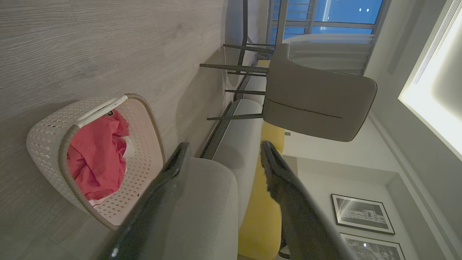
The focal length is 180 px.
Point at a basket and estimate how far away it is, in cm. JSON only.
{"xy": [52, 133], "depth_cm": 28.8}
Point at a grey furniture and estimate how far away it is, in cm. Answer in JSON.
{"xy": [318, 99], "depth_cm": 93.4}
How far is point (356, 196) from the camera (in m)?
2.299
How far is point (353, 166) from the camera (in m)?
2.403
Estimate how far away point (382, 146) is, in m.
2.707
